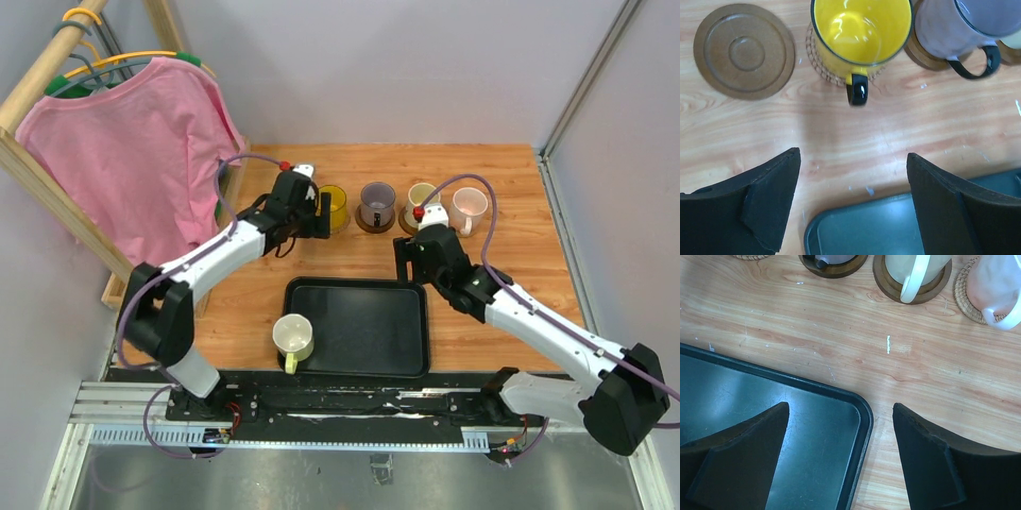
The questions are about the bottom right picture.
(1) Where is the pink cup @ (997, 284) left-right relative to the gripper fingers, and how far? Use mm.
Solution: 173 millimeters to the right.
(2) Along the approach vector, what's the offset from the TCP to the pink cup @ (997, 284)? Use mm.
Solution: 151 millimeters.
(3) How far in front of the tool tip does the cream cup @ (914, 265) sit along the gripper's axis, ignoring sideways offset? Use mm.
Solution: 145 millimeters.
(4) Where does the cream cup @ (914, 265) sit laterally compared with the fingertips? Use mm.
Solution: 74 millimeters to the right.
